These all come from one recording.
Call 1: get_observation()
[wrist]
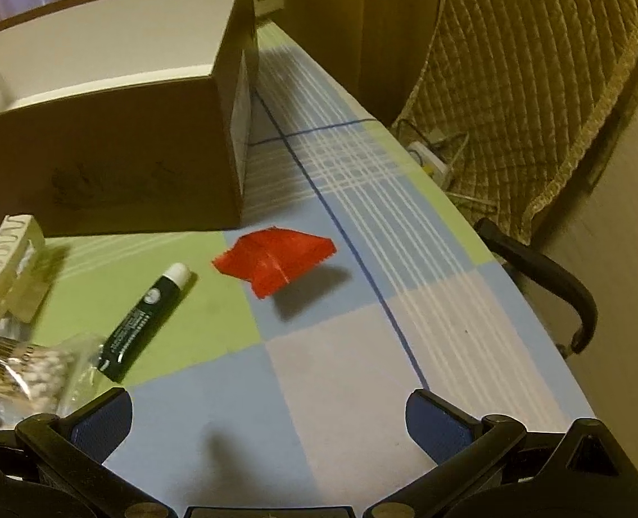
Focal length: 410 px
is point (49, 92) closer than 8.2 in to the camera no
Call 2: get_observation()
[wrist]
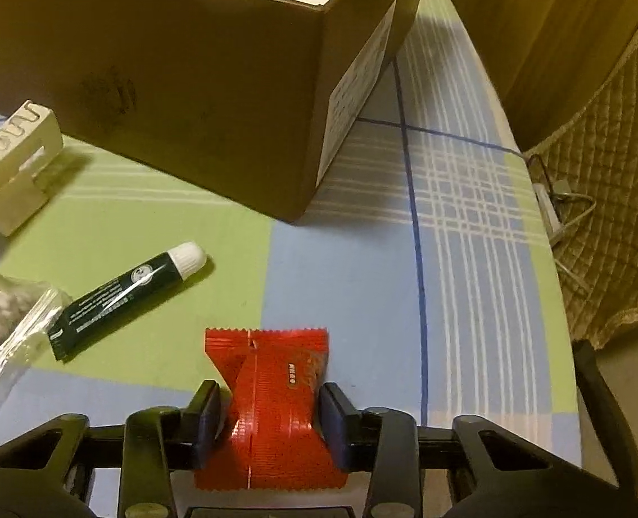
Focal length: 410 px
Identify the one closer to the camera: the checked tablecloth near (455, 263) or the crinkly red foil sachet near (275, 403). The crinkly red foil sachet is the nearer one.
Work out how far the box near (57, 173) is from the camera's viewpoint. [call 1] Roughly 8.7 in.
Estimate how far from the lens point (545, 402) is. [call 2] Its depth is about 6.9 in.
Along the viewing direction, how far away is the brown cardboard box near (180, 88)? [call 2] Estimated at 6.0 in.
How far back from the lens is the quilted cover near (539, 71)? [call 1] That's 22.0 in.
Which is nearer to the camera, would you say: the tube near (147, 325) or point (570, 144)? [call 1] The closer one is the tube near (147, 325).
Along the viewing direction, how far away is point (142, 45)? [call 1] 15.0 in.
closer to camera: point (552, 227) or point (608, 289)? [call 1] Point (608, 289) is in front.
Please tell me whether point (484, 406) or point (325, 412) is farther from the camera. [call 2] I think point (484, 406).
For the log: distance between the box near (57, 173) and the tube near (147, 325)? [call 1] I get 4.4 in.
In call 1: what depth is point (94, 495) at The depth is 2.1 in.
